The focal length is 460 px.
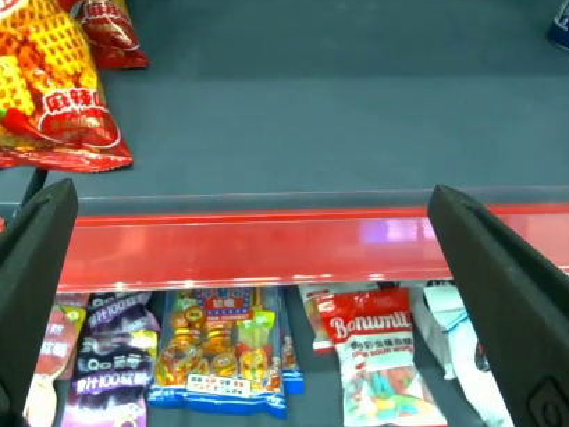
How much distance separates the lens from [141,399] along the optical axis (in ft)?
1.758

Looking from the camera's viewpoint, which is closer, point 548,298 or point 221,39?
point 548,298

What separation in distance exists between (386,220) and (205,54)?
216mm

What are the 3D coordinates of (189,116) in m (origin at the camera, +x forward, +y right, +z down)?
(0.301, -0.064, -0.066)

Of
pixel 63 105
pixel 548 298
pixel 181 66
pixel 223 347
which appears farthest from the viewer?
pixel 223 347

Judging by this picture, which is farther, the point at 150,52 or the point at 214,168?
the point at 150,52

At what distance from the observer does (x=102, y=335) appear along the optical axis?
0.579m

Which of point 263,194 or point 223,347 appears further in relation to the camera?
point 223,347

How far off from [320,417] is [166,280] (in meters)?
0.403

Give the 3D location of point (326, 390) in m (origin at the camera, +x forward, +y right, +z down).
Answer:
(0.583, 0.051, 0.223)

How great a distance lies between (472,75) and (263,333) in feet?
1.293

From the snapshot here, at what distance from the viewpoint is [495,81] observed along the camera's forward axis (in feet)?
1.176

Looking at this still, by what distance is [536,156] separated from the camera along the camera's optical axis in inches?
11.59

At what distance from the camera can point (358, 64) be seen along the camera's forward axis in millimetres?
365

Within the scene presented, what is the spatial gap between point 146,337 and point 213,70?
1.262ft

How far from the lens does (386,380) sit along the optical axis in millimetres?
594

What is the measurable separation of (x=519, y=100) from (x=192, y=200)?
0.244 metres

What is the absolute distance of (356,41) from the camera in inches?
15.57

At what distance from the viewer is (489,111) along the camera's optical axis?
32.8cm

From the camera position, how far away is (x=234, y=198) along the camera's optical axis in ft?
0.809

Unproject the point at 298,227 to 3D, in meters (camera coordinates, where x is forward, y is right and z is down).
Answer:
(0.232, 0.006, 0.007)

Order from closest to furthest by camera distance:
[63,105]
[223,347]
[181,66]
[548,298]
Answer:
[548,298]
[63,105]
[181,66]
[223,347]

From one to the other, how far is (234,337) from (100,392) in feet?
0.593
